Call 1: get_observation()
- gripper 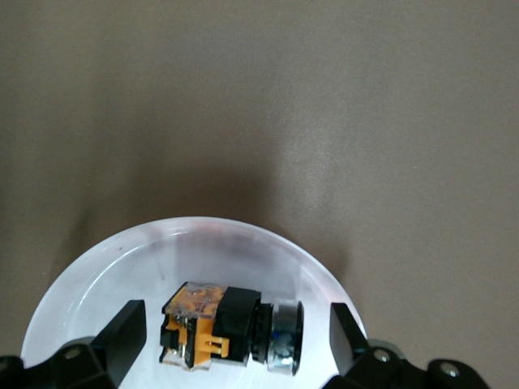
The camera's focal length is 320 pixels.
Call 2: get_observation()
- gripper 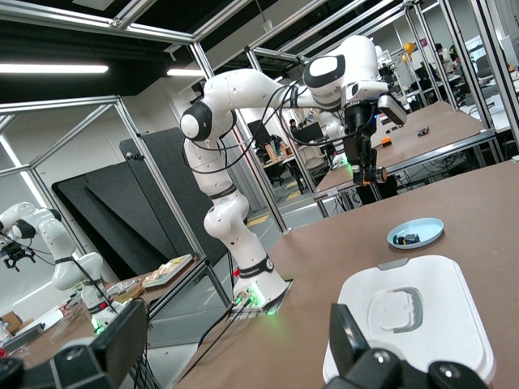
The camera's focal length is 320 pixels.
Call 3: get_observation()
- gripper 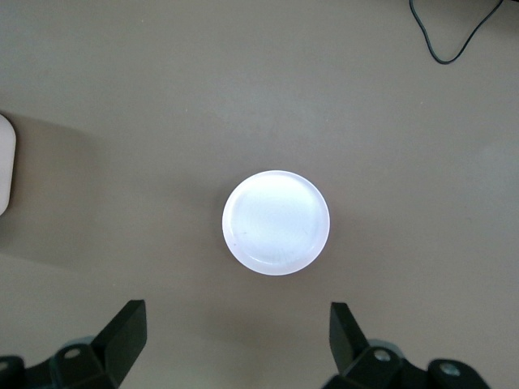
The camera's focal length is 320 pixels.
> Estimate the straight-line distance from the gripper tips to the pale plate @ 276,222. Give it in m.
approximately 0.394 m
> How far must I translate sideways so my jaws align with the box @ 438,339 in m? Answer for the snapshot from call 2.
right 0.264 m
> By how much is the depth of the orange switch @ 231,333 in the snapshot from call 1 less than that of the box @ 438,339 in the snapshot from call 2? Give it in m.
0.298 m
